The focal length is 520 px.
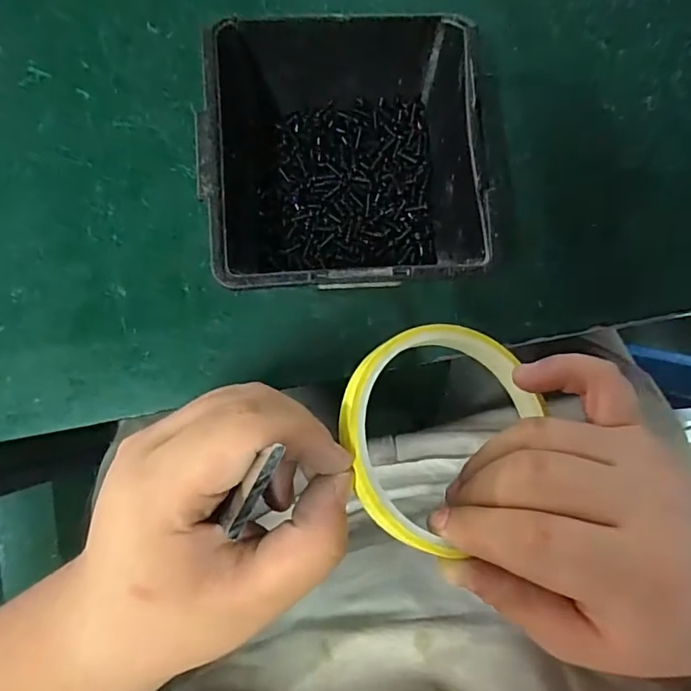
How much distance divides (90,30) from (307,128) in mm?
130

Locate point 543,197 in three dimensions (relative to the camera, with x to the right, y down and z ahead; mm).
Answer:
(109, -81, 287)

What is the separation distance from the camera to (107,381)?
26.3cm

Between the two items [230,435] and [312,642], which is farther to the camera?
[312,642]

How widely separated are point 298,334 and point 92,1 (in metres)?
0.212

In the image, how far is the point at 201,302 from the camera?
269 millimetres

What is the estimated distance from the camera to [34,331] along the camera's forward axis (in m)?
0.265

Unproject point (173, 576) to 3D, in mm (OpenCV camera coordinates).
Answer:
(-53, 70, 160)

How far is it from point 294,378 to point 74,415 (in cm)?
11.0

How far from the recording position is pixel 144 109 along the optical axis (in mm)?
278

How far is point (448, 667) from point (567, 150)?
0.877 feet

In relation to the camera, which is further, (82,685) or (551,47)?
(551,47)

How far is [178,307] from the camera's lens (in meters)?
0.267

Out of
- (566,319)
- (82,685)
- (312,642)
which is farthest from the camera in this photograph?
(566,319)

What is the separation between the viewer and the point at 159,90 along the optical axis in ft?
0.916

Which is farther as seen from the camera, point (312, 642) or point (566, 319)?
point (566, 319)

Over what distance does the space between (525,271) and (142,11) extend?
251 millimetres

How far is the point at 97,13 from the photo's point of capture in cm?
28.2

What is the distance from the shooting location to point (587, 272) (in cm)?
28.5

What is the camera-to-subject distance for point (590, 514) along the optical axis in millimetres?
169

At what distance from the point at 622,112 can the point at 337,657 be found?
1.059 feet

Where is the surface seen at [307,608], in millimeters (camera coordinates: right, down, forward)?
(-20, 137, 272)

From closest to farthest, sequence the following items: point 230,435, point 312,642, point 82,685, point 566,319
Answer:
point 230,435, point 82,685, point 312,642, point 566,319
